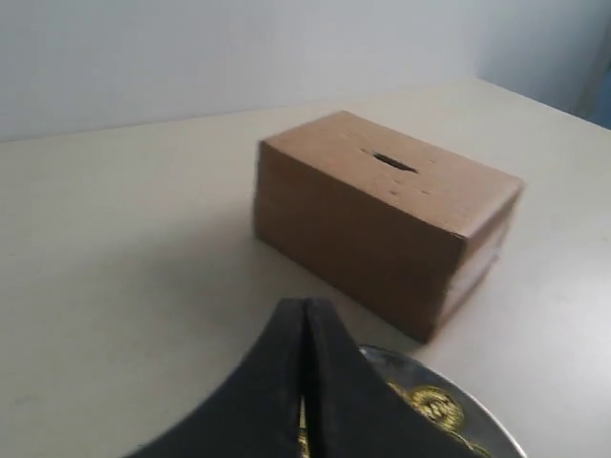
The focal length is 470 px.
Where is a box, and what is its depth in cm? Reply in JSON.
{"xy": [395, 218], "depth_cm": 34.9}
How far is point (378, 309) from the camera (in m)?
0.40
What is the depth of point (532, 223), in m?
0.56
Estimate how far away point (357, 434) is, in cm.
6.3
